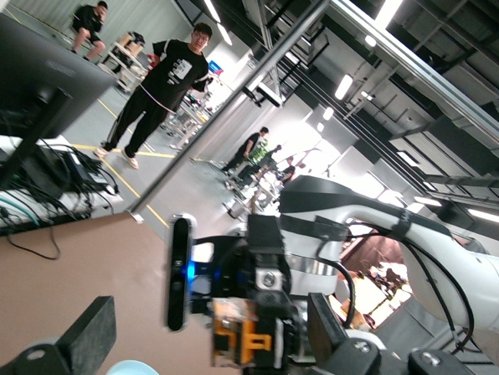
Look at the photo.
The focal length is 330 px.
Input: find the forward offset of the switch at pixel x=244, y=341 from the fingertips along the tool axis
Round it.
Output: around 2 inches
Input: If I want the fingers aimed exactly at the switch at pixel x=244, y=341, how do I shift them without going forward? Round it.
Output: 1 inch to the right and 2 inches down
